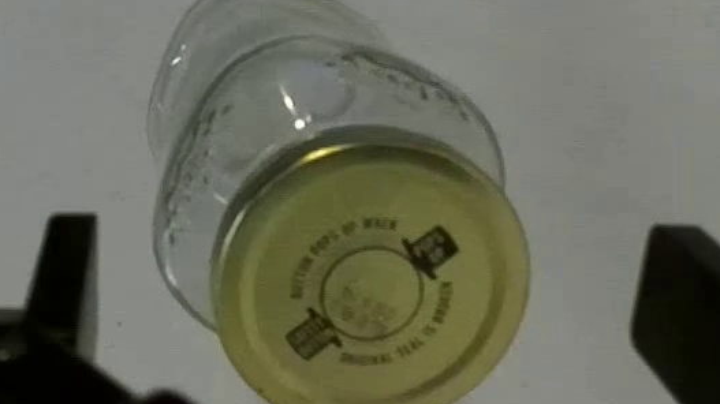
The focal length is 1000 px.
What's the additional depth of the spot at pixel (x=77, y=89) compared with the spot at pixel (x=450, y=361)? A rough figure will do. Tell me briefly. By about 143 millimeters.
What's the additional depth of the spot at pixel (x=317, y=52) compared with the lid seen at (x=373, y=285)? A rough figure will do. Tell me briefly. By about 32 millimeters.
What's the additional depth of the spot at pixel (x=448, y=30) compared with the jar seen at (x=335, y=89)? A rough figure will do. Tell me briefly. By about 155 millimeters.
Please report the distance between the lens and the spot at pixel (x=202, y=204). A rough figure will do. Tell me briefly. Roughly 224 millimeters from the viewpoint.
How far into the scene is the spot at pixel (x=530, y=385), counting from the camera? A rough figure will do. Tell me briefly. Depth: 439 millimeters.
How far away from the viewer does the spot at pixel (x=353, y=116) sit? A rough figure will do. Tell me briefly. Close to 217 millimeters.
Find the distance between the lid seen at (x=373, y=285) and the jar seen at (x=335, y=89). A rough figure will do. Tell me briefly. Looks like 47 millimeters.
